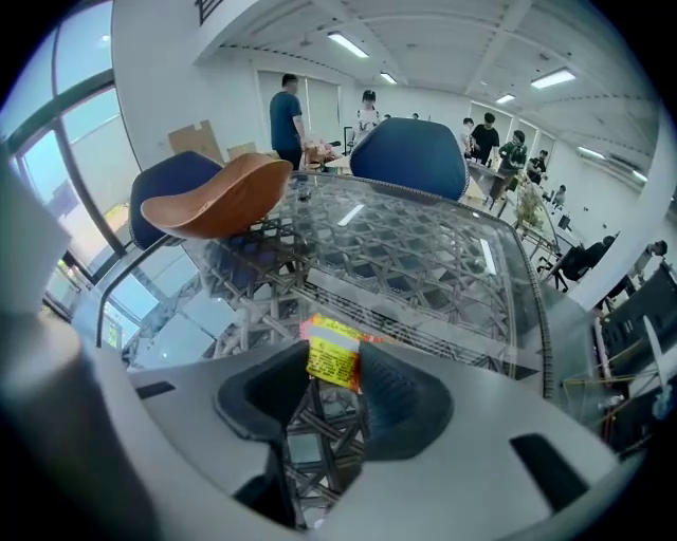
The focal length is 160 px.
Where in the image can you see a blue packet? blue packet not found
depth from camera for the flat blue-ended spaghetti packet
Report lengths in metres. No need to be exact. no flat blue-ended spaghetti packet visible
